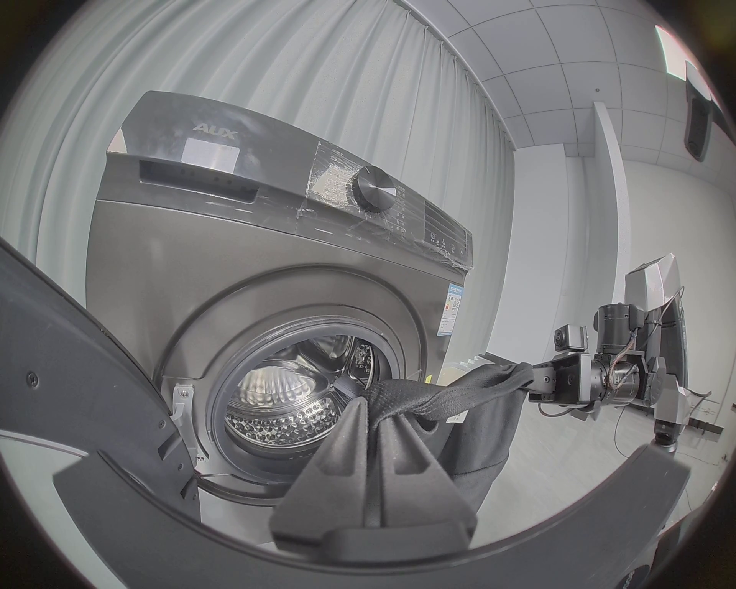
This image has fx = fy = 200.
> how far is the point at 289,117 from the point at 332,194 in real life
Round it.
73 cm.
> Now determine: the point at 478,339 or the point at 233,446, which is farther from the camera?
The point at 478,339.
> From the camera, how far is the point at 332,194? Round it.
20 cm.
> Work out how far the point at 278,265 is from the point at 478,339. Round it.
227 cm.
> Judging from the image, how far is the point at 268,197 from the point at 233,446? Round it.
35 cm.
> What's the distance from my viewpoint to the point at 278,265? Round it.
20 cm.
